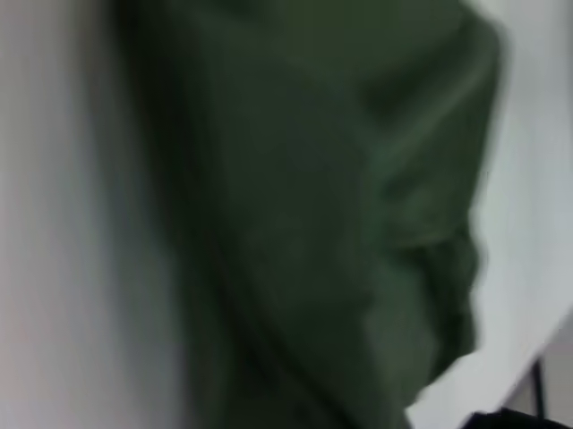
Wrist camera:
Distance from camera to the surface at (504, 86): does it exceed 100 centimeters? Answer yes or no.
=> No
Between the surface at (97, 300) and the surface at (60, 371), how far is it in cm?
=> 2.5 centimeters
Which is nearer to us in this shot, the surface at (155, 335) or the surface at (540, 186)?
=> The surface at (155, 335)
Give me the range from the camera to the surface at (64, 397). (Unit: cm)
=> 17.7 centimeters
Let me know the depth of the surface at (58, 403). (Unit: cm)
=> 17.6 centimeters
